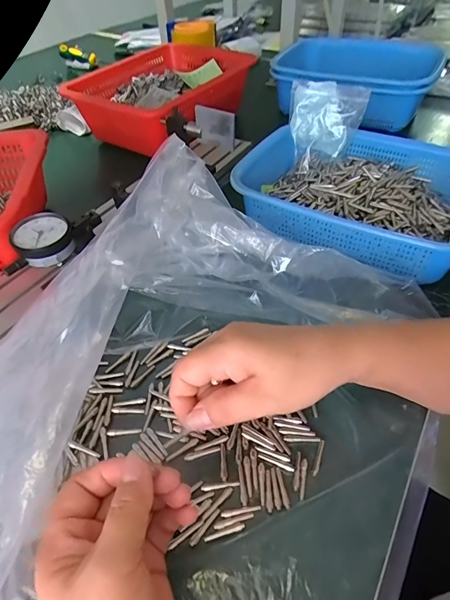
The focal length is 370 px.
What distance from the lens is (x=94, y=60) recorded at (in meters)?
0.98

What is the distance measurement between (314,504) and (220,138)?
0.45 m

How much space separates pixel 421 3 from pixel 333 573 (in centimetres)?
181.5

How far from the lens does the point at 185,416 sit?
255mm

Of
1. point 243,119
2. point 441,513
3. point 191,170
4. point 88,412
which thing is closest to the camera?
point 88,412

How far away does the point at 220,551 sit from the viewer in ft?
0.82

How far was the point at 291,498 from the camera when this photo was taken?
0.896ft

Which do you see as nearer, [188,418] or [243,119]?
[188,418]

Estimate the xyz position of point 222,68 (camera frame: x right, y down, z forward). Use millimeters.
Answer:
(-4, -454, 728)

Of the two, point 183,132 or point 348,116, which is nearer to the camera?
point 348,116

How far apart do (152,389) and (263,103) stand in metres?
0.95

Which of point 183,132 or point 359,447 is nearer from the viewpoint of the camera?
point 359,447

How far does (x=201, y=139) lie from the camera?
53.1cm

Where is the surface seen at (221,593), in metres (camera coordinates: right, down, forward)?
(-0.002, 0.185, 0.234)

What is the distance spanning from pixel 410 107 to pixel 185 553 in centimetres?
71.5

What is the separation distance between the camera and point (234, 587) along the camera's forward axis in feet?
0.77

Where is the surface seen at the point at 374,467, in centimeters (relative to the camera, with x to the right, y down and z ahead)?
(11.4, 12.7, 28.2)

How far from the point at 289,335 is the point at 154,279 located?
0.16 meters

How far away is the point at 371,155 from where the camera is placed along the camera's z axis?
51.6 centimetres

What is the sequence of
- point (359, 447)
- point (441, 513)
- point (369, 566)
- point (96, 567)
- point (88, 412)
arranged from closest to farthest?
point (96, 567) → point (369, 566) → point (359, 447) → point (88, 412) → point (441, 513)

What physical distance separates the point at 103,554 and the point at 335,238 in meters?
0.35

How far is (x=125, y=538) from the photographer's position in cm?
18.9

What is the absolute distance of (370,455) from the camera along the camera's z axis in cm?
28.7
